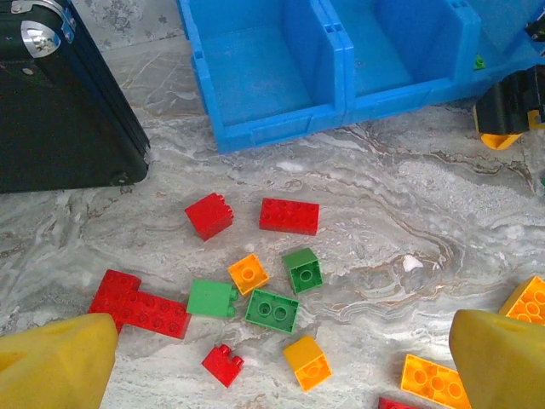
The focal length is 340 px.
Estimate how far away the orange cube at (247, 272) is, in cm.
35.1
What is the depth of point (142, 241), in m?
0.375
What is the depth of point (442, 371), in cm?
30.6
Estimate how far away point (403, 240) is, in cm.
37.9
